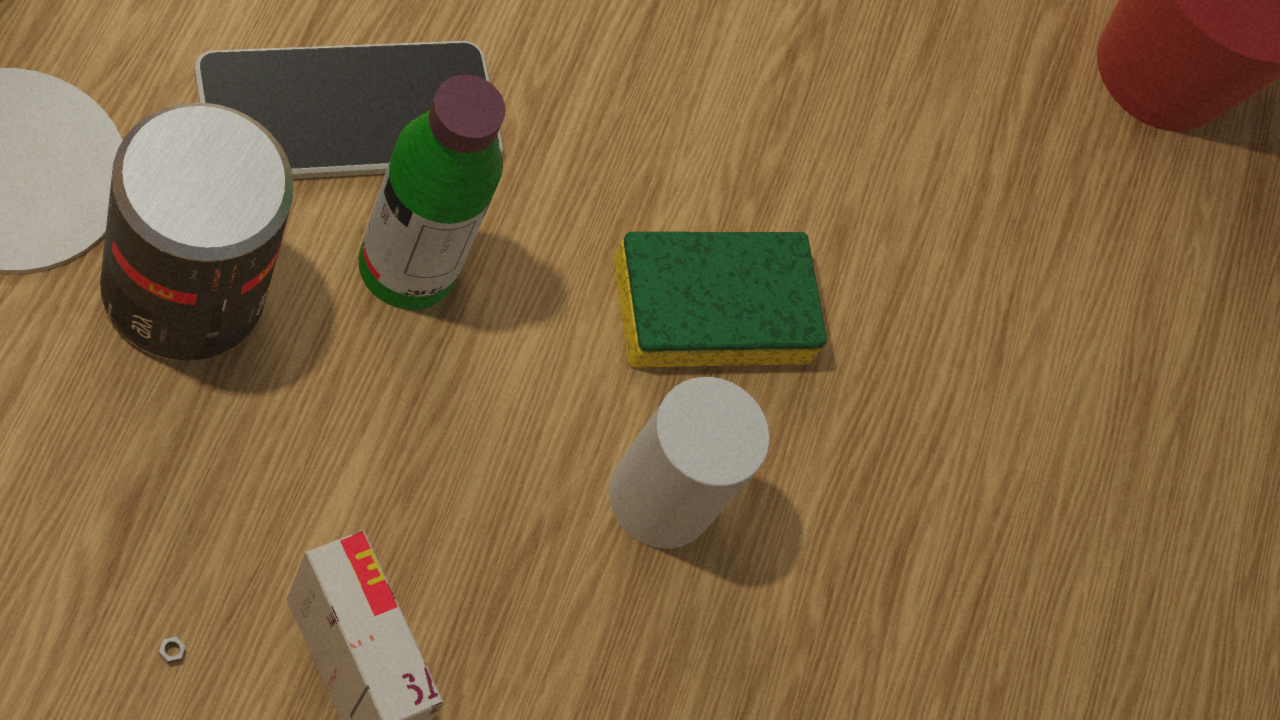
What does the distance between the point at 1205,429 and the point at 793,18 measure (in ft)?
0.992

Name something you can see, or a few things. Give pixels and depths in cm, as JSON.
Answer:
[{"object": "can", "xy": [193, 230], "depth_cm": 88.2}, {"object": "nut", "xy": [171, 642], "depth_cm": 91.9}]

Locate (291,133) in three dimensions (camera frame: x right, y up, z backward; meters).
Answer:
(-0.165, 0.107, -1.028)

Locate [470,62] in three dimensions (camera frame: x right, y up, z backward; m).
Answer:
(-0.084, 0.147, -1.071)

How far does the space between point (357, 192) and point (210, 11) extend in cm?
11.7

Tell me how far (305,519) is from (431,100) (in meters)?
0.224

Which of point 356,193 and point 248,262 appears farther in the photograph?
point 356,193

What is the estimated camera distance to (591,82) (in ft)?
3.592

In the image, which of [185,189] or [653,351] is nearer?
[185,189]

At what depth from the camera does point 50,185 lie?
3.243ft

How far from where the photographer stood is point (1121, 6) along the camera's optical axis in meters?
1.152

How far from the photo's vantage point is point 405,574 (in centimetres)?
96.3

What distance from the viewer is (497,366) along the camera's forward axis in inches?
40.02

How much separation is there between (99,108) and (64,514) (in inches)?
7.87

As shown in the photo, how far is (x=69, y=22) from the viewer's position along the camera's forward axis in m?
1.029

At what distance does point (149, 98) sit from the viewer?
3.361ft

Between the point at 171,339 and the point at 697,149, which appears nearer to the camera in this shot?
the point at 171,339

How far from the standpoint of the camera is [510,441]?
100.3 cm
